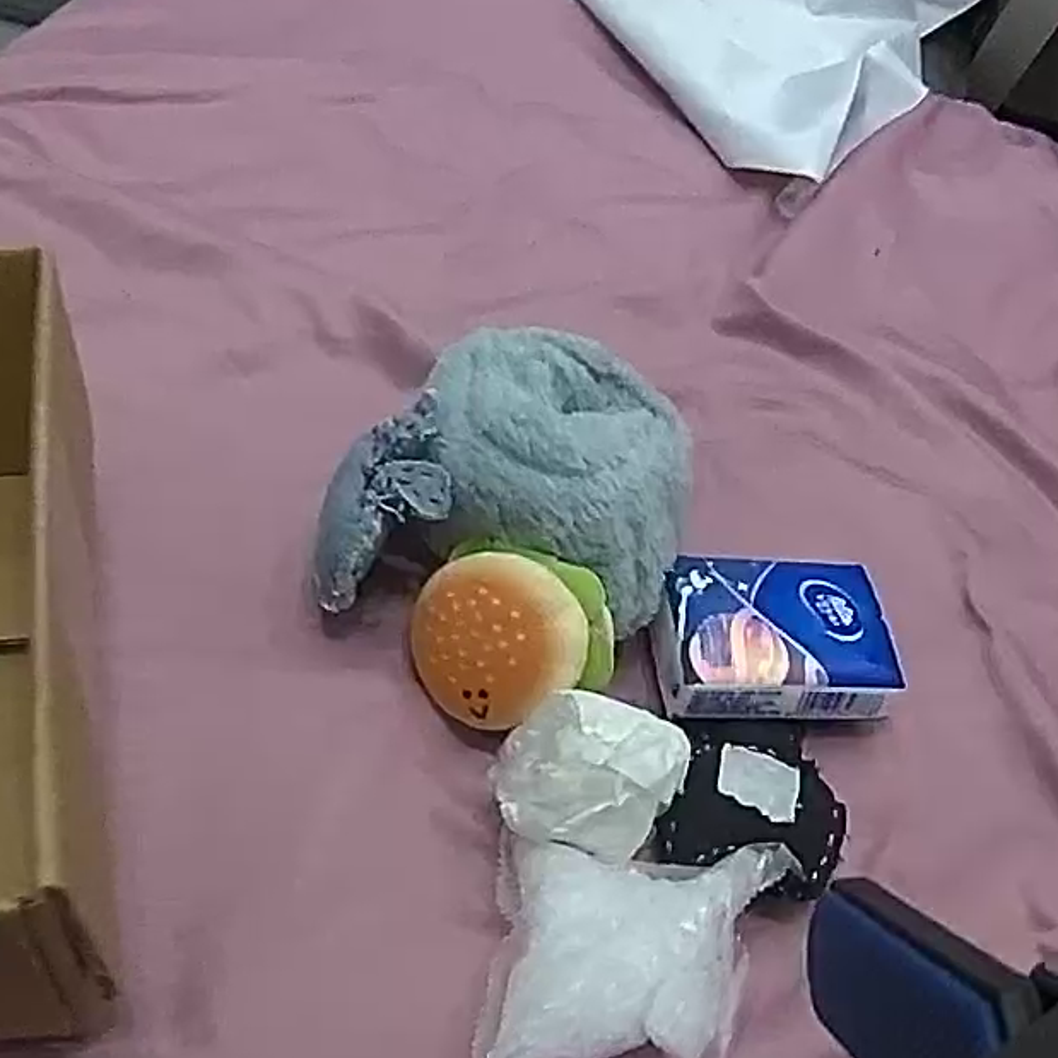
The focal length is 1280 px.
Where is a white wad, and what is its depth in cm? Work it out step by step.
Pixel: (595, 771)
Endpoints: (505, 744), (666, 808)
Size in pixels = √((666 - 505)² + (808 - 744)²) = 173 px
Physical size ≈ 4.5 cm
Depth = focal length · physical size / size in pixels = 1280 · 4.5 / 173 = 33.3 cm
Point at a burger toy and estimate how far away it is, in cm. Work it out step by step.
Pixel: (510, 634)
Endpoints: (409, 638), (612, 638)
Size in pixels = 612 - 409 = 203 px
Physical size ≈ 5.8 cm
Depth = focal length · physical size / size in pixels = 1280 · 5.8 / 203 = 36.6 cm
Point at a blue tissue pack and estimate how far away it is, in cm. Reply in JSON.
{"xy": [783, 643], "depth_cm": 35.7}
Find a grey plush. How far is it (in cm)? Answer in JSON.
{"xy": [552, 455], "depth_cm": 33.9}
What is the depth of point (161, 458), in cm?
41.2
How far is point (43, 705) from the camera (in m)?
0.246
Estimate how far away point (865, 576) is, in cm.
38.1
